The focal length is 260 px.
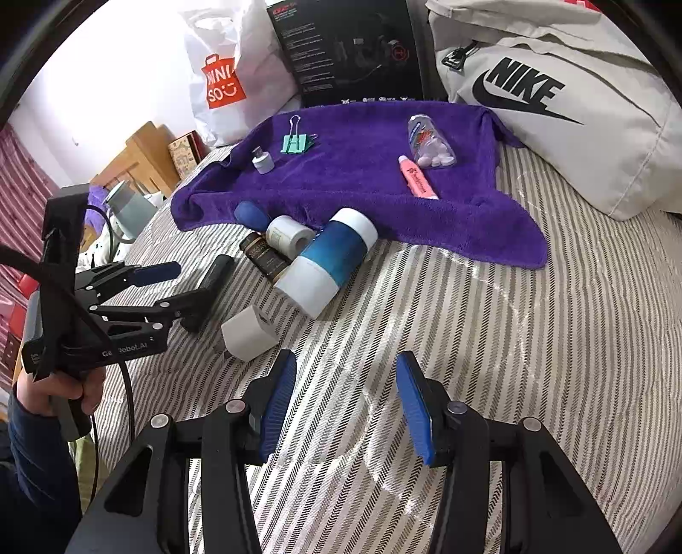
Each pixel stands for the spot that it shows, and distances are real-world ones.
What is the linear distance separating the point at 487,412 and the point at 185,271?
0.30 meters

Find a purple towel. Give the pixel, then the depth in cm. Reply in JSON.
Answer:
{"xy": [362, 171], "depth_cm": 24.6}

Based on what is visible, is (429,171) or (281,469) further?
(429,171)

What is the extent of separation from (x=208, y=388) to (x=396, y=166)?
0.26 meters

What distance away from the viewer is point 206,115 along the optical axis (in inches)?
14.18

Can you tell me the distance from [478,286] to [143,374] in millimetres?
299

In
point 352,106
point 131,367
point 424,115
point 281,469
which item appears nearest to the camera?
point 281,469

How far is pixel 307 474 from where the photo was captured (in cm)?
12.2

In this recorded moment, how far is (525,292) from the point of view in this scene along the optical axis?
0.14 metres

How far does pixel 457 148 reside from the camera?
0.23 m

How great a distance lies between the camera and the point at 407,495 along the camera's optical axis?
104mm

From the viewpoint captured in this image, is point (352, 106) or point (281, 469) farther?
point (352, 106)

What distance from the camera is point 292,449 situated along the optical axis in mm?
132

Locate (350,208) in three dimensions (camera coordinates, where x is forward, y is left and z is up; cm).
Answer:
(18.3, -0.3, 5.9)

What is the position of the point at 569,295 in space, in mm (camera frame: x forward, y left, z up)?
(133, -154, -4)

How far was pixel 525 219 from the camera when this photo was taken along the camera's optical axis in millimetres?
141

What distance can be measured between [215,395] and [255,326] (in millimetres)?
66

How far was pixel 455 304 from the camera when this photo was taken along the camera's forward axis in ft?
0.51
